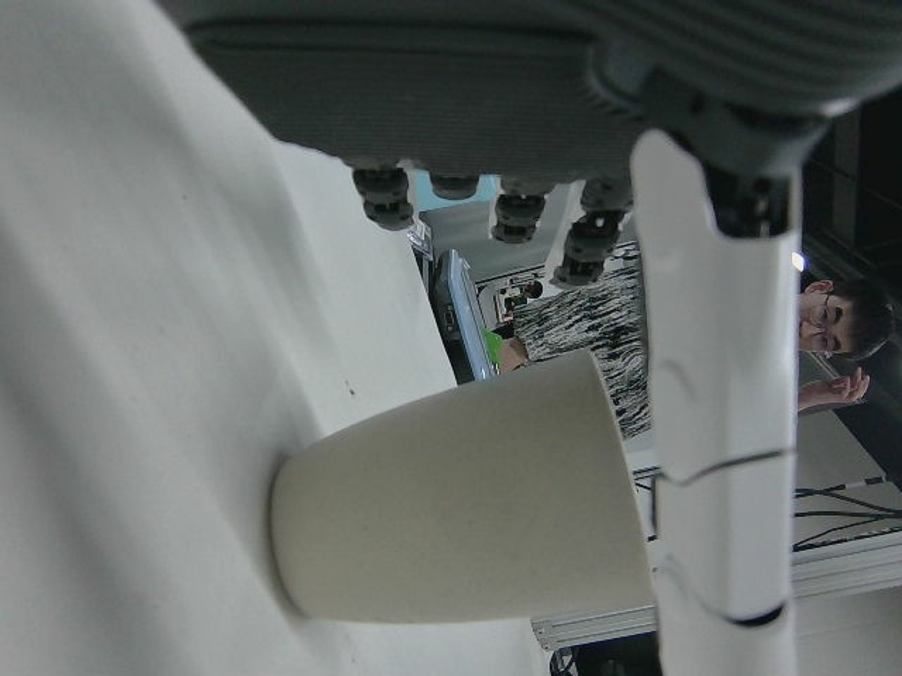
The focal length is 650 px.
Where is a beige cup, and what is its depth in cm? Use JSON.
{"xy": [477, 500], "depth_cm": 17.2}
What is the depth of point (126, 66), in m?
0.180
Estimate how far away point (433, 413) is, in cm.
19.2
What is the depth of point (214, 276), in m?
0.204
